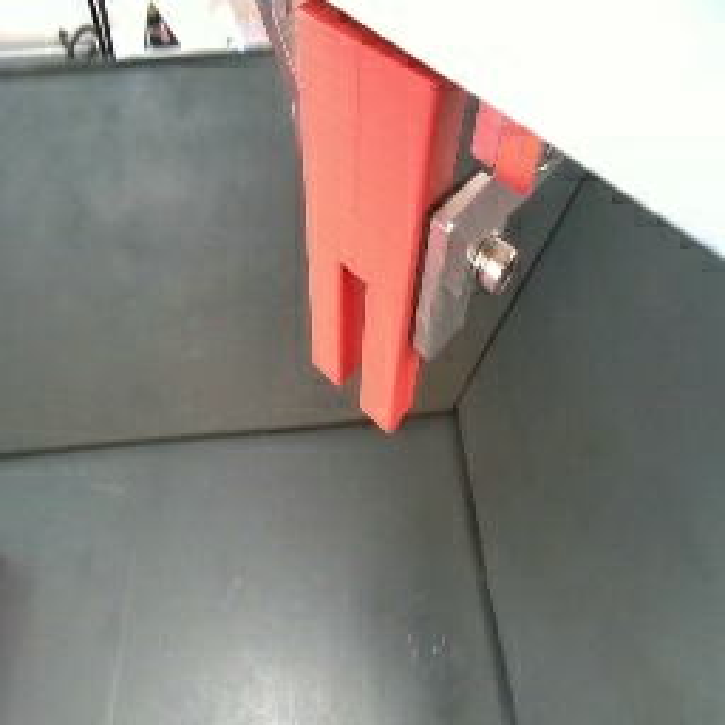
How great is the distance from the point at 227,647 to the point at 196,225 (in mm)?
224

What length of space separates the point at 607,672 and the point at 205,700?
0.775ft

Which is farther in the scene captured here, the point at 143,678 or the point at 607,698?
the point at 143,678

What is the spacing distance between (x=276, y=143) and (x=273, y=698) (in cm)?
28.3

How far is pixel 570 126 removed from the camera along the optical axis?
7.0cm

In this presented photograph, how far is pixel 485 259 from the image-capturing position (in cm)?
11.0

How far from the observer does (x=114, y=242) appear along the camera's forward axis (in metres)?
0.329

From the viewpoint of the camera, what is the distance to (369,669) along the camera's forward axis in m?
0.284

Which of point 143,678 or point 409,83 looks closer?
point 409,83

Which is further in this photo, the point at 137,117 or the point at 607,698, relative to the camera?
the point at 137,117

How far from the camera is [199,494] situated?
34.1 cm

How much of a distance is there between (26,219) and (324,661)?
319mm

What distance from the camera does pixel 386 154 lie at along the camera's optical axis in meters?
0.107

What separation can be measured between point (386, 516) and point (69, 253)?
0.279 metres

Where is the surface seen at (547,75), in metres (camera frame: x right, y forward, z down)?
(0.030, 0.068, -0.034)

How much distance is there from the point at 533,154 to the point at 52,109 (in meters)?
0.350

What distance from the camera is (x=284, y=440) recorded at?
36.1cm

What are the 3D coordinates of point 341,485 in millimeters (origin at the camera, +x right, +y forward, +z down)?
(-10, 342, 69)

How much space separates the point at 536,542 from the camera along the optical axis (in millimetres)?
281

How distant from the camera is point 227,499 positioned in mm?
339

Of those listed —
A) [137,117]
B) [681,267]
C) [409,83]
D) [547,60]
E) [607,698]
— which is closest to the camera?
[547,60]

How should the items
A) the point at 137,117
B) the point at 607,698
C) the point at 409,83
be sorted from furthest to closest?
the point at 137,117
the point at 607,698
the point at 409,83

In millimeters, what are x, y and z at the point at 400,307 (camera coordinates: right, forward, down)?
(14, 128, -13)
